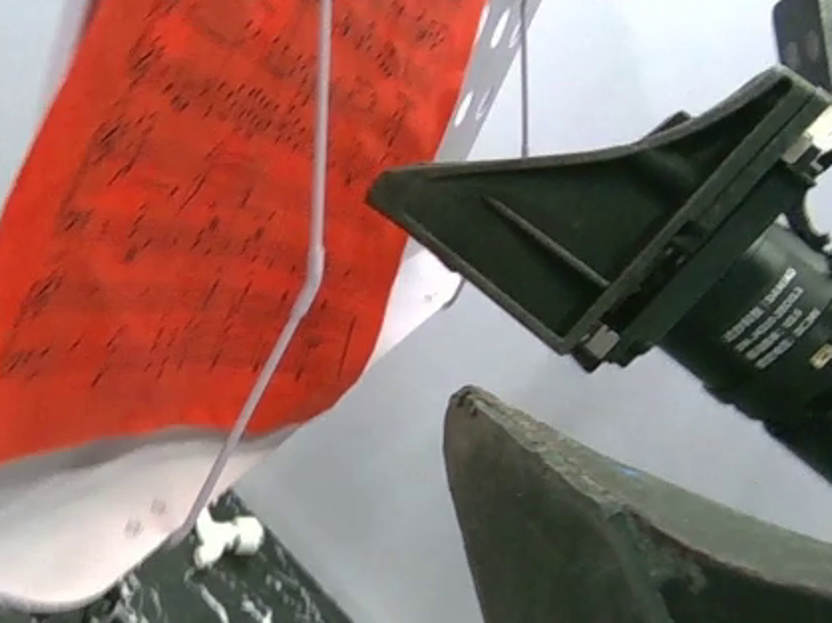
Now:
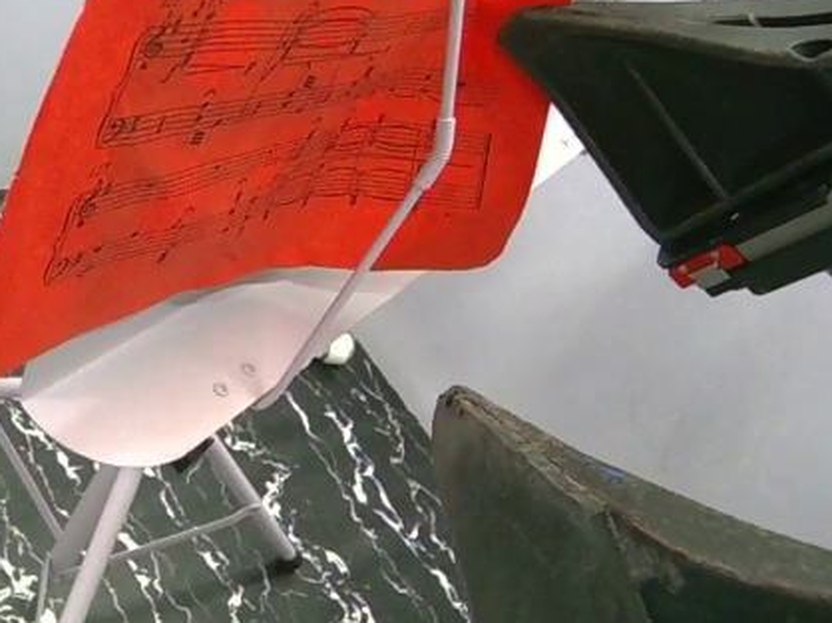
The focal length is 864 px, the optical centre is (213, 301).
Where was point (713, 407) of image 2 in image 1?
hidden
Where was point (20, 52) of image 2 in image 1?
out of view
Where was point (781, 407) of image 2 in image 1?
hidden
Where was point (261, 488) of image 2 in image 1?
out of view
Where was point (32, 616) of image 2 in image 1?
out of view
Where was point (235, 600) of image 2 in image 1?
out of view
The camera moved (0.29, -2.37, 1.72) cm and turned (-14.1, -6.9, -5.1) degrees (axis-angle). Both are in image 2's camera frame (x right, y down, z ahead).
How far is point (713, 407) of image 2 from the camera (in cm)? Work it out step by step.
In image 1: hidden, so can't triangulate
Depth: about 73.9 cm
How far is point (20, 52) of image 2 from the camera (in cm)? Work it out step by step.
In image 1: out of view, so can't triangulate
Depth: about 82.2 cm
